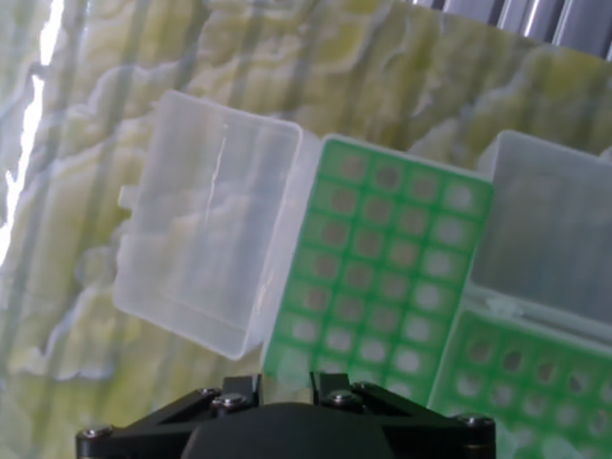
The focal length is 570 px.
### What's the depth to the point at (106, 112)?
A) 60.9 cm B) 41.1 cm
B

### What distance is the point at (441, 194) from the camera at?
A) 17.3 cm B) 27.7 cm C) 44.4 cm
B

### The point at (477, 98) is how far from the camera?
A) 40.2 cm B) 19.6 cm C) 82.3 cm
A

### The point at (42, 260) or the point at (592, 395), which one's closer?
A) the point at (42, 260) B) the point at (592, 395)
B

